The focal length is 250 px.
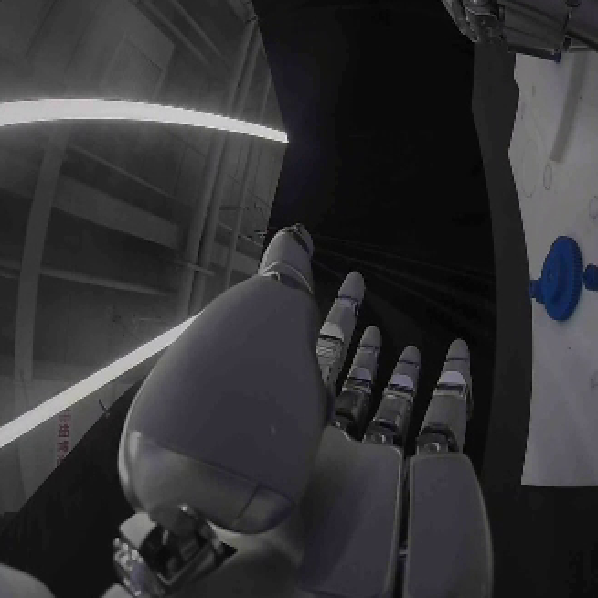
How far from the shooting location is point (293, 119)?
156.3 centimetres

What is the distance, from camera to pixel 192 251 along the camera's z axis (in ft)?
6.76

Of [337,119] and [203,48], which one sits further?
[203,48]

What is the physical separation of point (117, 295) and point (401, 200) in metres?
2.38

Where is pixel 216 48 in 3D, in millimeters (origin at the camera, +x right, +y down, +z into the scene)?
(-824, -2115, 1983)

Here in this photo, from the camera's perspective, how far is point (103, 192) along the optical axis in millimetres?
1473

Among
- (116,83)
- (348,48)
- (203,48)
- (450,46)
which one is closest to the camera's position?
(450,46)

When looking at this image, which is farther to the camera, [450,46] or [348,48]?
[348,48]

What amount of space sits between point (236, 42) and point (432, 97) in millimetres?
2337

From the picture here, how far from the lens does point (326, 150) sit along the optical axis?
1558mm

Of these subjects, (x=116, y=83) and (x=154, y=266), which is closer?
(x=116, y=83)

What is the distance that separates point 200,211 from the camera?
2041 mm

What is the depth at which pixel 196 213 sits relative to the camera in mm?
2036

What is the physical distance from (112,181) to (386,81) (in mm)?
2057

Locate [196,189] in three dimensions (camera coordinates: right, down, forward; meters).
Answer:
(-1.005, -0.865, 2.212)

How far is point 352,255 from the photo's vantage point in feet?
4.18

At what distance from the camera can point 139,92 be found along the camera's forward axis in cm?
155.0

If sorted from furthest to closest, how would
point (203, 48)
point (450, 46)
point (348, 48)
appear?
point (203, 48), point (348, 48), point (450, 46)

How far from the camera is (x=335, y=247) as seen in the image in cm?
133.0

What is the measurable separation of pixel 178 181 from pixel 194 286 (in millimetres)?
815

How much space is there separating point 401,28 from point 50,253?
100.69 inches

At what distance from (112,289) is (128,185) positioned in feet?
2.62

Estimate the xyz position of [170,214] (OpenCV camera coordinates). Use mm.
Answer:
(-1190, -622, 2059)
